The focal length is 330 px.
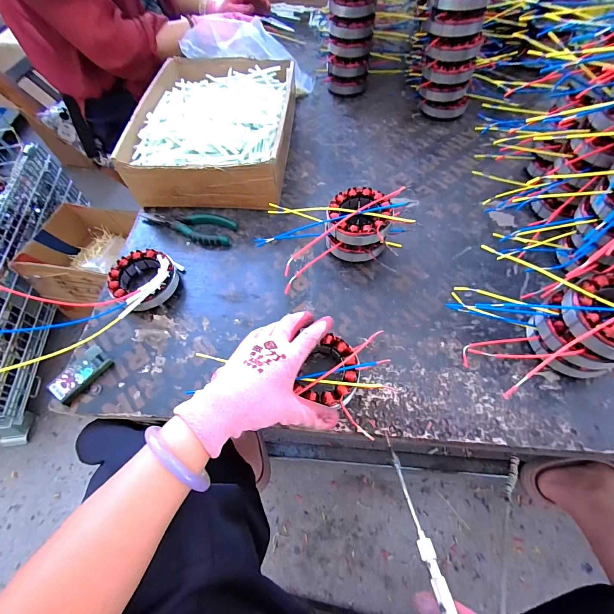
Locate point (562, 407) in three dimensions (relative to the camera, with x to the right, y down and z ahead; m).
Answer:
(0.272, 0.107, 0.361)

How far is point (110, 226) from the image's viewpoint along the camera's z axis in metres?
1.00

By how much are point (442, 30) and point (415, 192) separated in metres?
0.27

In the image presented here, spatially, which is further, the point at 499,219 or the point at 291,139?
the point at 291,139

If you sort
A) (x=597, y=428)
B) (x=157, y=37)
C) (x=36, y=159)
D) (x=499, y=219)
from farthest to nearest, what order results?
(x=36, y=159), (x=157, y=37), (x=499, y=219), (x=597, y=428)

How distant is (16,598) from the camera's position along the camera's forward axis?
0.729 ft

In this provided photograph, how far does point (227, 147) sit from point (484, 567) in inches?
37.79

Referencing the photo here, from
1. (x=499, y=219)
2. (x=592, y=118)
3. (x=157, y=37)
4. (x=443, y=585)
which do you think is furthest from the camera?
(x=157, y=37)

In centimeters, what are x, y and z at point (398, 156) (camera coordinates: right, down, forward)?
(16.4, -27.1, 60.0)

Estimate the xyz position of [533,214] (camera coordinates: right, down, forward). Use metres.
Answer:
(0.337, -0.138, 0.500)

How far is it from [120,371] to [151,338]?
52 millimetres

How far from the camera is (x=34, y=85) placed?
33.53 inches

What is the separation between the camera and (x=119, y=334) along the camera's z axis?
424mm

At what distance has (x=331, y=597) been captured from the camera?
719 millimetres

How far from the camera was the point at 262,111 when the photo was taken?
1.782 feet

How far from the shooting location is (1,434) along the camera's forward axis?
887mm

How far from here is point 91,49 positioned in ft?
2.16

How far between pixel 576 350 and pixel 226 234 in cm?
45.5

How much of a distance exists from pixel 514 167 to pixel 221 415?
24.00 inches

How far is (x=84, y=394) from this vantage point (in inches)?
15.34

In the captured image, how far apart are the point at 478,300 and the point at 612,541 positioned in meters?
0.43

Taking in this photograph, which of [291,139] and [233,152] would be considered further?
[291,139]

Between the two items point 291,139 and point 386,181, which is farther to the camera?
point 291,139
